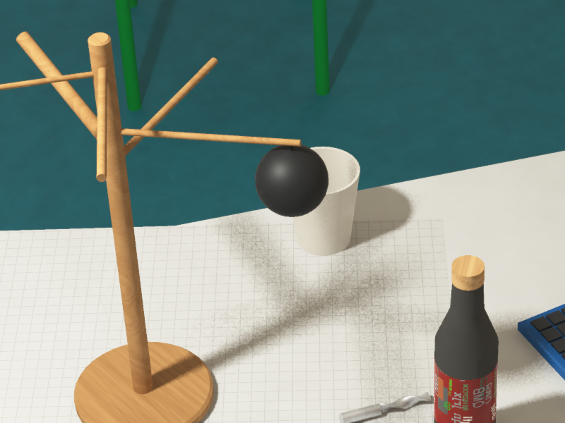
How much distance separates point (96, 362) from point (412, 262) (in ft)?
1.215

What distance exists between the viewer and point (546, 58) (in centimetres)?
393.1

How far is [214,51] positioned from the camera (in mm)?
4004

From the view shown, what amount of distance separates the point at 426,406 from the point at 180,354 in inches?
10.28

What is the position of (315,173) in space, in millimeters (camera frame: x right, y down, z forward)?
(29, -34, 1711)

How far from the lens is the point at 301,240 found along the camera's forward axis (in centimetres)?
212.6

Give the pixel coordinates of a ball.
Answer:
[292,180]

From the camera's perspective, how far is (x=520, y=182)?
2214 mm

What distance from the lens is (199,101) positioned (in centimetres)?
386.8

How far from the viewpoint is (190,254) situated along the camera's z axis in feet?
7.020

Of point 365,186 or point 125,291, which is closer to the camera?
point 125,291

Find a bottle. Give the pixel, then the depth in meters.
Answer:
(466, 351), 1.785 meters

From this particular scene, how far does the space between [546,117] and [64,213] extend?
37.87 inches

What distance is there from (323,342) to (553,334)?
0.240 metres

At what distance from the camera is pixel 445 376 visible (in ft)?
5.945

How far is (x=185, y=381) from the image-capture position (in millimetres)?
1963

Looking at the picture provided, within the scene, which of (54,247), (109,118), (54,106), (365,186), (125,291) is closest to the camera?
(109,118)

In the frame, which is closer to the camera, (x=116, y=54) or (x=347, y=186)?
(x=347, y=186)

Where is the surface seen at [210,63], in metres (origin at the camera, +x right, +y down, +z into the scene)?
(-0.070, -0.144, 1.869)
